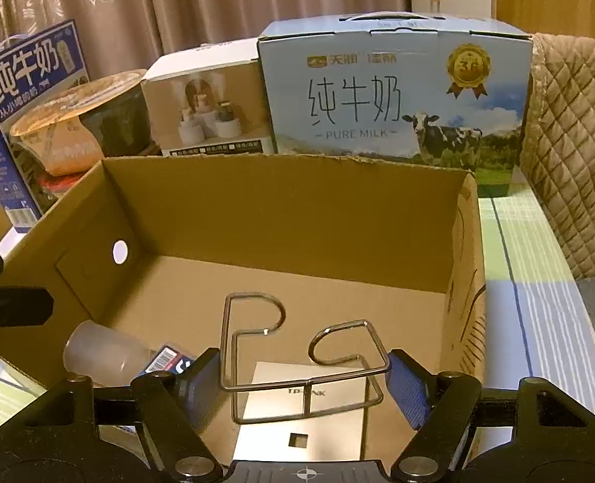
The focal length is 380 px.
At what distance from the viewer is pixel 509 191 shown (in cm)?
42.4

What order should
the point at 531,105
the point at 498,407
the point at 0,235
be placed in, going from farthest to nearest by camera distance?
the point at 0,235
the point at 531,105
the point at 498,407

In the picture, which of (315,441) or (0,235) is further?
(0,235)

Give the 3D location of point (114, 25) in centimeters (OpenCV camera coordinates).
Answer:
(-70.4, -84.6, 118.0)

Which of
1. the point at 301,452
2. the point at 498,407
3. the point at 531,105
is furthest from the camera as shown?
the point at 531,105

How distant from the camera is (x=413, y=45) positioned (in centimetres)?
30.9

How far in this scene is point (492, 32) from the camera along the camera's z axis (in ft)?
0.951

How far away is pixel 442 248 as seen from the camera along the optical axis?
0.285 m

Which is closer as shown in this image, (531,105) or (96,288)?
(96,288)

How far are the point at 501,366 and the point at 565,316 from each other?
0.090 metres

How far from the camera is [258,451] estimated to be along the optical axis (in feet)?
0.765

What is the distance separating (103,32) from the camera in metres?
1.199

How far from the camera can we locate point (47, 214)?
0.279 m

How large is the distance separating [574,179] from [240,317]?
0.483 metres

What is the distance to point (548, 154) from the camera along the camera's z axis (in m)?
0.441

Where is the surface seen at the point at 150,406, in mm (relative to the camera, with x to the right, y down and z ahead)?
(-34, 37, 76)

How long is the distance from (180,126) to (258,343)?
24.4 cm

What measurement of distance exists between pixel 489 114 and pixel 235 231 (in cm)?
28.3

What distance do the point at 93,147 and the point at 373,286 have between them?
338mm

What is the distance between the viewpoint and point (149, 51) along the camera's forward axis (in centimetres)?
124.0

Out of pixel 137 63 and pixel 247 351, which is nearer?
pixel 247 351

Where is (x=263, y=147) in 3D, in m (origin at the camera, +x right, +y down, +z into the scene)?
(-0.037, -0.101, 0.402)

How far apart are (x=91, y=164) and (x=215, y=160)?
21.5 centimetres
